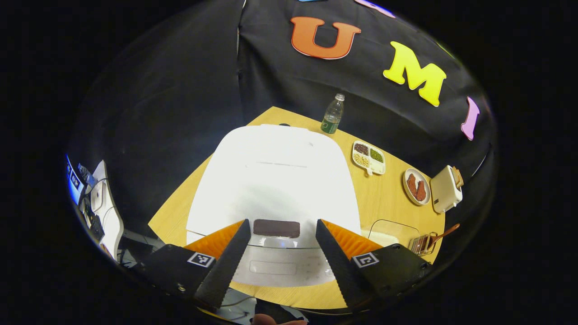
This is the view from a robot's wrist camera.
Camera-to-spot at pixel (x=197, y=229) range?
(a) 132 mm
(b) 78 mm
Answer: a
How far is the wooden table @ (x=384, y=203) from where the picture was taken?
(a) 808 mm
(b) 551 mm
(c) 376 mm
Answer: c
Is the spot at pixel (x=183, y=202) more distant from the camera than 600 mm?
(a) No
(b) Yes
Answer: a
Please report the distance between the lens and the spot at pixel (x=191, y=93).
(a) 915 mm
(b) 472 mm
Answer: b
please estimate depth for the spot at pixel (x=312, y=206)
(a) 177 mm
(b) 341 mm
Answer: a
